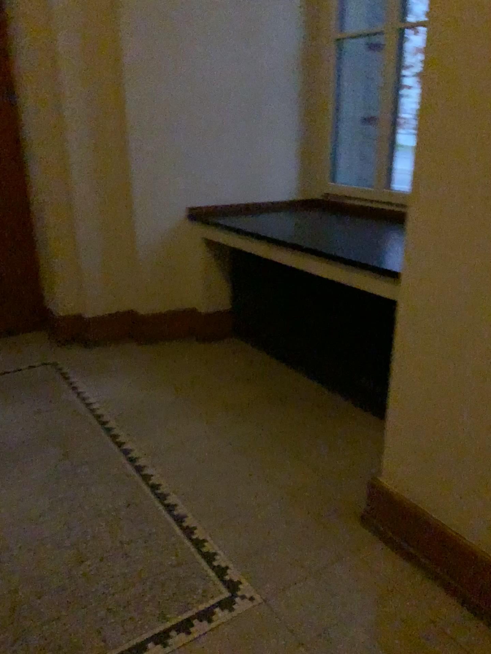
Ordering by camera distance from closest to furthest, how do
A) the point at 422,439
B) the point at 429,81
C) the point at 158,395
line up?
the point at 429,81
the point at 422,439
the point at 158,395

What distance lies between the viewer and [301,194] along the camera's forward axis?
414 centimetres

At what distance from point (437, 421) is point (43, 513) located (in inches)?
61.9

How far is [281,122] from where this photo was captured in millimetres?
3895

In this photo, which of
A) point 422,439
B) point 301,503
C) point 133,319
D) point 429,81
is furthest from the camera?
point 133,319

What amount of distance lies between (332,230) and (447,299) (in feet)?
7.90

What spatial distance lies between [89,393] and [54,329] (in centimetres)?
105

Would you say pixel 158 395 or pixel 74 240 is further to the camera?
pixel 74 240

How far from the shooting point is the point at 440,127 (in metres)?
1.59

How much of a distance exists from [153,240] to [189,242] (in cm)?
26

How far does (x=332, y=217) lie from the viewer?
161 inches

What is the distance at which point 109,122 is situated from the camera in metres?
3.54

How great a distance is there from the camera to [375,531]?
6.86 ft

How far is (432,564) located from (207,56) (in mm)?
3159

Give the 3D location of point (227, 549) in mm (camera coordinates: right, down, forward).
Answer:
(-63, 855, 2035)

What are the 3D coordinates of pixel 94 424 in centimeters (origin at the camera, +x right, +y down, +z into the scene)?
(-79, 55, 288)

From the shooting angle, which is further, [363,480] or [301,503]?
[363,480]

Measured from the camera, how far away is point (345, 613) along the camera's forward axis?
1.78 meters

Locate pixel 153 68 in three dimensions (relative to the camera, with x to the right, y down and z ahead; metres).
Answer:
(-0.57, -1.57, 3.43)

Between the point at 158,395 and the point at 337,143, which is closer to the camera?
the point at 158,395

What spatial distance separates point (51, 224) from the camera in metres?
3.85

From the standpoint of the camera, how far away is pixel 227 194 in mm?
3912

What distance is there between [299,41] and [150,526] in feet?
10.7
